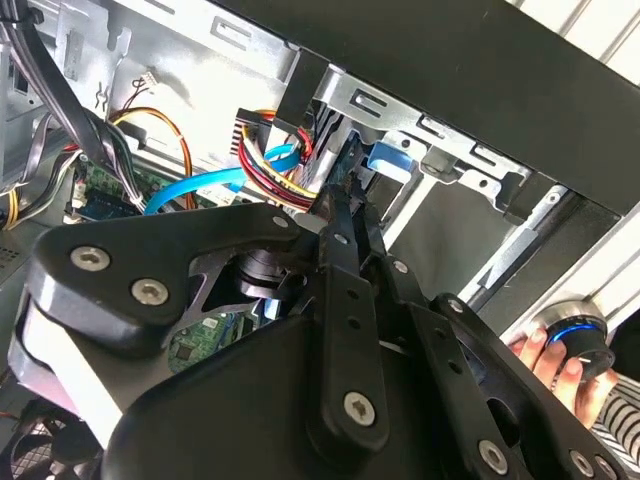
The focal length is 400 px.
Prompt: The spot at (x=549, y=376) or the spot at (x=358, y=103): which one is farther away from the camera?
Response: the spot at (x=549, y=376)

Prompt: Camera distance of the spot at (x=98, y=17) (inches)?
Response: 8.4 inches

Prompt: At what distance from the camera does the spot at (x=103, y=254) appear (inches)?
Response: 2.9 inches

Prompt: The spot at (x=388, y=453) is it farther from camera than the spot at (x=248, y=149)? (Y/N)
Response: N

